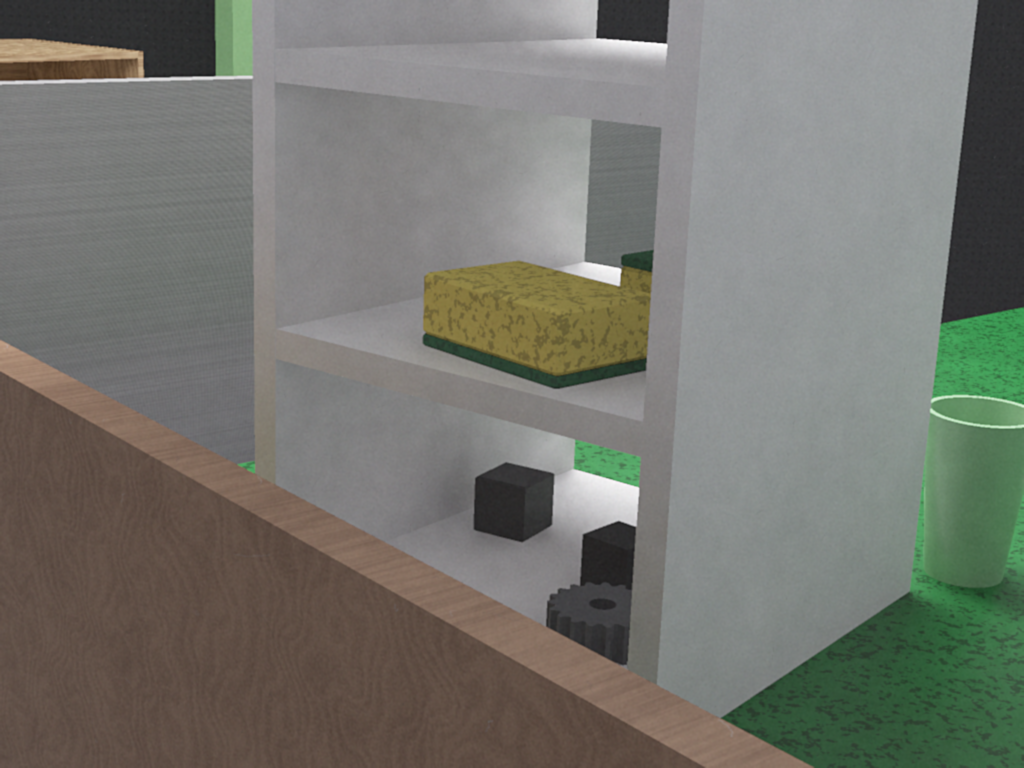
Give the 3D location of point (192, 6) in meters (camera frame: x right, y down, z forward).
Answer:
(-0.896, -1.059, 4.374)

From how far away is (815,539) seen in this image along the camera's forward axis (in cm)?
78.3

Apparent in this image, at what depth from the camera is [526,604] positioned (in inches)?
32.24

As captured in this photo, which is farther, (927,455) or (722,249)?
(927,455)

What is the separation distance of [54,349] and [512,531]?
0.457m

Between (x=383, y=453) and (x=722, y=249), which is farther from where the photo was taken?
(x=383, y=453)

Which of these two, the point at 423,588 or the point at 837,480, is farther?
the point at 837,480

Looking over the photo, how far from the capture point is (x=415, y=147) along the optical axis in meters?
0.851

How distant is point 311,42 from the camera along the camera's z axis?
2.545 feet

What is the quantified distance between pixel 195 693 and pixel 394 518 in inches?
14.18

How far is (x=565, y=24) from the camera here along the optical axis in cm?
93.4

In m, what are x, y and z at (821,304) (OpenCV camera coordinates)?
(0.146, -0.038, 0.736)

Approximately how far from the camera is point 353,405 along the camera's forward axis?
0.853 metres

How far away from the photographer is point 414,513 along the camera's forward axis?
0.913 m

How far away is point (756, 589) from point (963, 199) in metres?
4.241

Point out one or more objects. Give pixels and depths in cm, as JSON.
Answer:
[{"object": "gear", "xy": [593, 618], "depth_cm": 75.5}, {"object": "cup", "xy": [972, 488], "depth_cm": 88.5}]

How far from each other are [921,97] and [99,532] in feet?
1.488

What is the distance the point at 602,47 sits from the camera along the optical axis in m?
0.875
